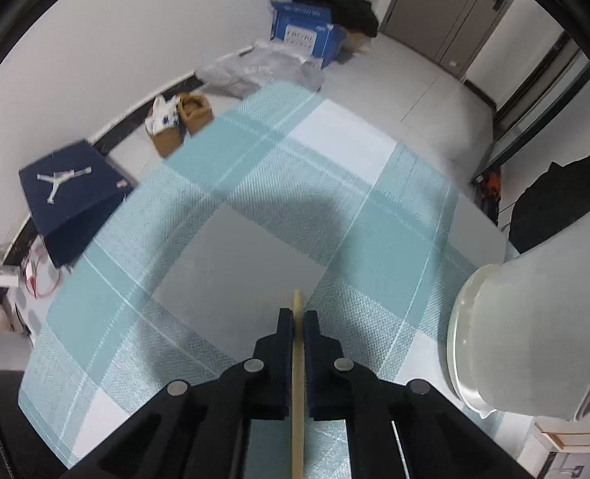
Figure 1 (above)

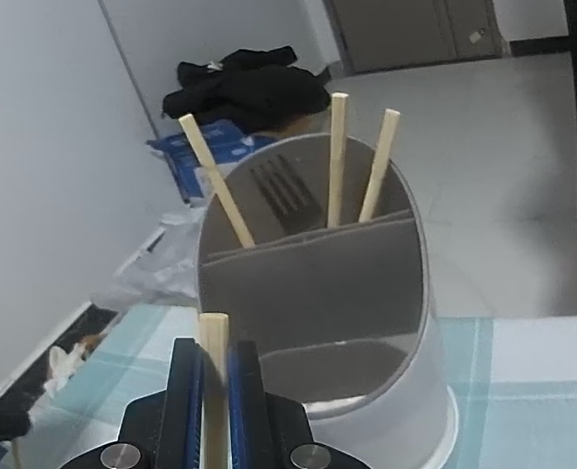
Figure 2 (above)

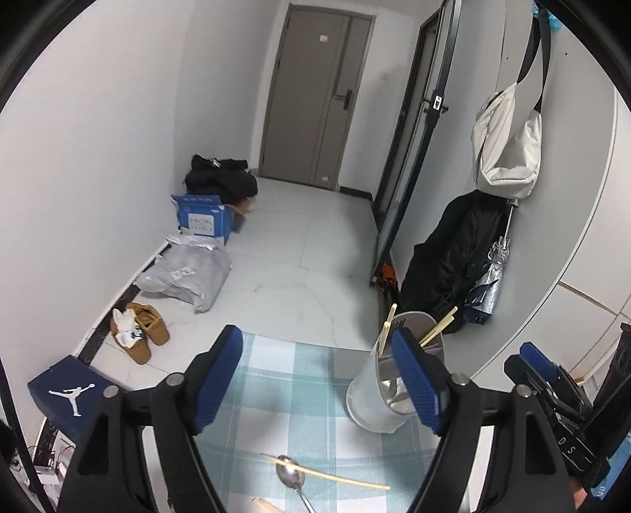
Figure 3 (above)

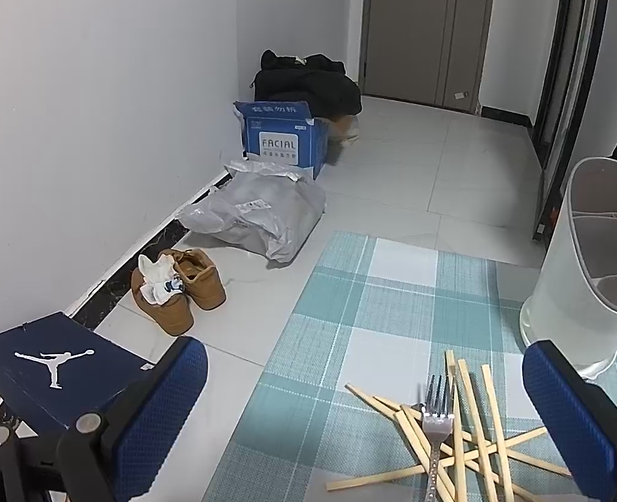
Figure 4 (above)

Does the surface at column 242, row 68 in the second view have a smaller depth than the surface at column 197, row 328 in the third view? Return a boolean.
False
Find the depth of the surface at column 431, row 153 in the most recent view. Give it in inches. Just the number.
65.8
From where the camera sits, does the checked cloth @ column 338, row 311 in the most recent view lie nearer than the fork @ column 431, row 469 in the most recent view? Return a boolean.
False
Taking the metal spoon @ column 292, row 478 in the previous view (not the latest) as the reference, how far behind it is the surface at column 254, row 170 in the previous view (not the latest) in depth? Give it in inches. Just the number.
83.5
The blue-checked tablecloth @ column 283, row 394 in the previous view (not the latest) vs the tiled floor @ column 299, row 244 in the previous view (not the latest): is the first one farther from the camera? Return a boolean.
False
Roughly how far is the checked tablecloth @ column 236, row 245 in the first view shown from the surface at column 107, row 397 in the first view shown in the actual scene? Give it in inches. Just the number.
4.9
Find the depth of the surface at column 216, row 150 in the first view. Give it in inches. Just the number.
6.2
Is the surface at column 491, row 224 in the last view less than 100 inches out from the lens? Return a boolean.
True
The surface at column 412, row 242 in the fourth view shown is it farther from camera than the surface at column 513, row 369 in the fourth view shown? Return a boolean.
True
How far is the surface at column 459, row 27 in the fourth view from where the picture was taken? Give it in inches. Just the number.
76.5
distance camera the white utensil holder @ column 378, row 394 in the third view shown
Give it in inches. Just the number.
9.9
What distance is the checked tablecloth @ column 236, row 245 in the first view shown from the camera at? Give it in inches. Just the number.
5.3
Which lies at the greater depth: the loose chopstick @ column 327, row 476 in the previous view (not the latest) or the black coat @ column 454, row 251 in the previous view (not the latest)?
black coat
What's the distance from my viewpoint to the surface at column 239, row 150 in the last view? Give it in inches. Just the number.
54.1
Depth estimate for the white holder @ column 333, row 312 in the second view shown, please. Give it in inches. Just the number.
9.6
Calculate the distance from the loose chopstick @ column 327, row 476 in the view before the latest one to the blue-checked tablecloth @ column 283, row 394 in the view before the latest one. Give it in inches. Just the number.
5.8
